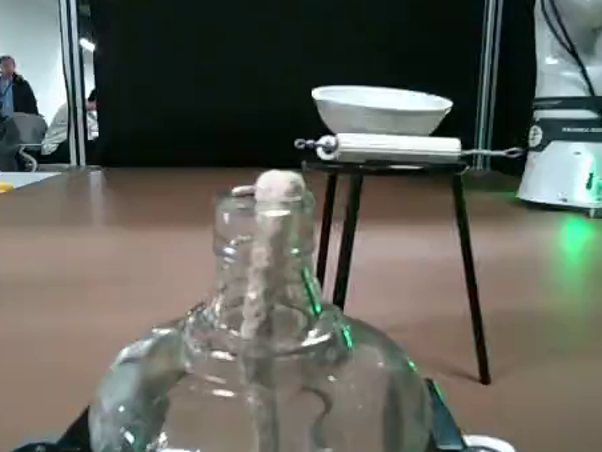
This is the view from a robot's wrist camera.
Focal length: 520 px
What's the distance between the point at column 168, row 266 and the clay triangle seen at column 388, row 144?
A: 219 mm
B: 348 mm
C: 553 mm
B
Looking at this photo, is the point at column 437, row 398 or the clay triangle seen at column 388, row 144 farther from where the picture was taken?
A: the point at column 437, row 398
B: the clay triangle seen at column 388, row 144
B
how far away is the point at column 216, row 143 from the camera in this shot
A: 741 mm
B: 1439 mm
B
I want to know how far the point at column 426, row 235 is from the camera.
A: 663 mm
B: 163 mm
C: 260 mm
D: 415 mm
A
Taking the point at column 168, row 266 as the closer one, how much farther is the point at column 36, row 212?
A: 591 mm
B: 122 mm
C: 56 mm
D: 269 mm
D
